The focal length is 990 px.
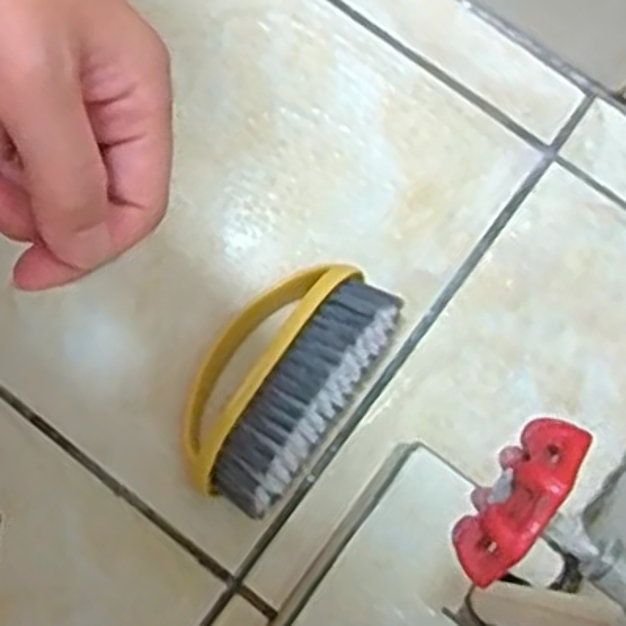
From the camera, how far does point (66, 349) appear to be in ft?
1.765

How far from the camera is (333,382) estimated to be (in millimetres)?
495

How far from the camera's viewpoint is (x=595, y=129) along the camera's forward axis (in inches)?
23.98

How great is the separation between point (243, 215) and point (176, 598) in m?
0.213

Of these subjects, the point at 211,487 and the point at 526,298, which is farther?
the point at 526,298

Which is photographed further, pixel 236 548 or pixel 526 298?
pixel 526 298

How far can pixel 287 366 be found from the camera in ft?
1.641

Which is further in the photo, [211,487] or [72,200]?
[211,487]

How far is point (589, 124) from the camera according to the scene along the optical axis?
610 millimetres

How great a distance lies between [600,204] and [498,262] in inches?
2.86

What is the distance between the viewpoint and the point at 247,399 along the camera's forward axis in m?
0.502

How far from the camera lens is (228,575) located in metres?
0.518

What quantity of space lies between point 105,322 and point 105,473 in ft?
0.270

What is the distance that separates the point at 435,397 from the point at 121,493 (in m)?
0.177

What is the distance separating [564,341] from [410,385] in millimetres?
94

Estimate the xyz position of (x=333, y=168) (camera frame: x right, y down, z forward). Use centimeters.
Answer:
(1.2, -8.5, 58.2)

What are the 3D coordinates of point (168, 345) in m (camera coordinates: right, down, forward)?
(-0.080, 0.018, 0.545)

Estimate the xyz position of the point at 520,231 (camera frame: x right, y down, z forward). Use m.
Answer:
(0.119, -0.048, 0.584)

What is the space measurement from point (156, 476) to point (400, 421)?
13.5 centimetres

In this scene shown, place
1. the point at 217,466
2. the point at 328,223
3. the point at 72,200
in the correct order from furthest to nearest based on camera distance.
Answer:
the point at 328,223
the point at 217,466
the point at 72,200

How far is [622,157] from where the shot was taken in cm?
60.5

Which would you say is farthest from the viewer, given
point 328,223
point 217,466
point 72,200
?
point 328,223

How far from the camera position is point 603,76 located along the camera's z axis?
603 mm
